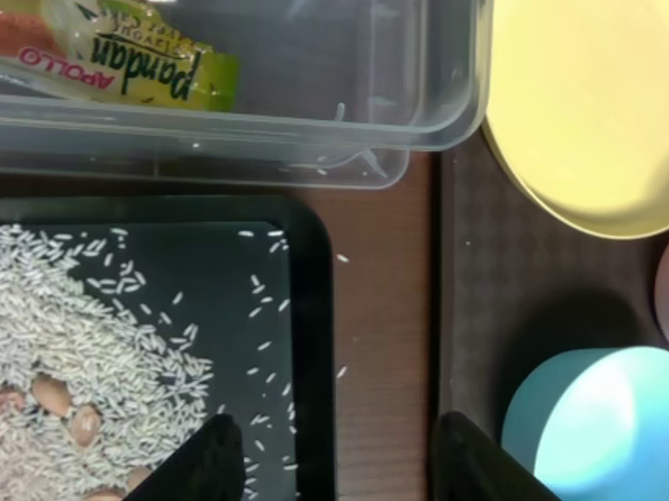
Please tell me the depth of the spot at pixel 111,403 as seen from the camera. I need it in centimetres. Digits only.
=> 22.6
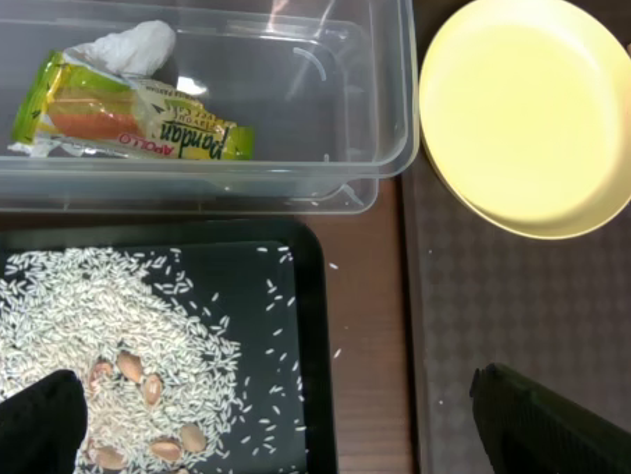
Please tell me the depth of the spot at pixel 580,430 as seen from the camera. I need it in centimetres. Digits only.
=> 6.9
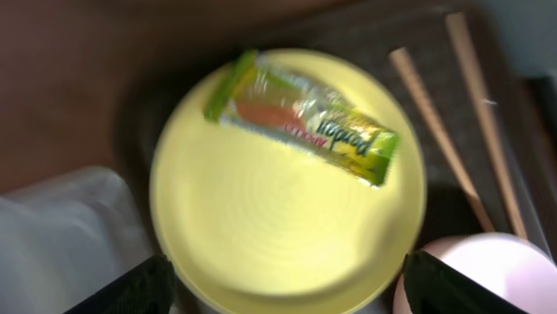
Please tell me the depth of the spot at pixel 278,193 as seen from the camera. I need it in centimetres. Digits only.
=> 23.0
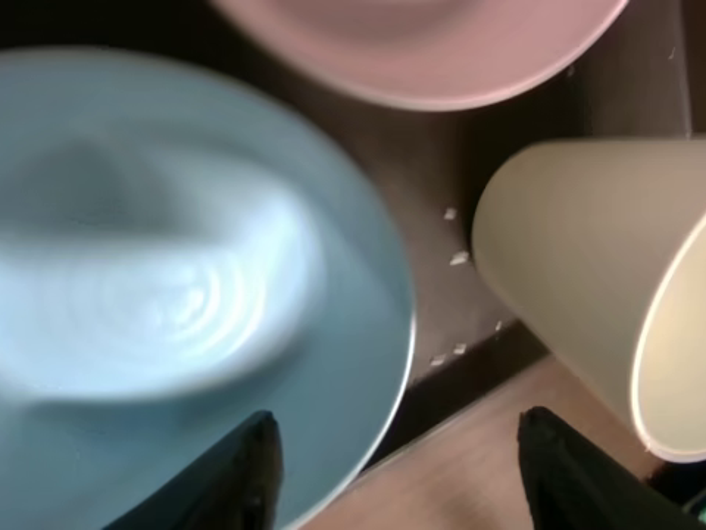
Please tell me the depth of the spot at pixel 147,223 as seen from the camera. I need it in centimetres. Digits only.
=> 13.4
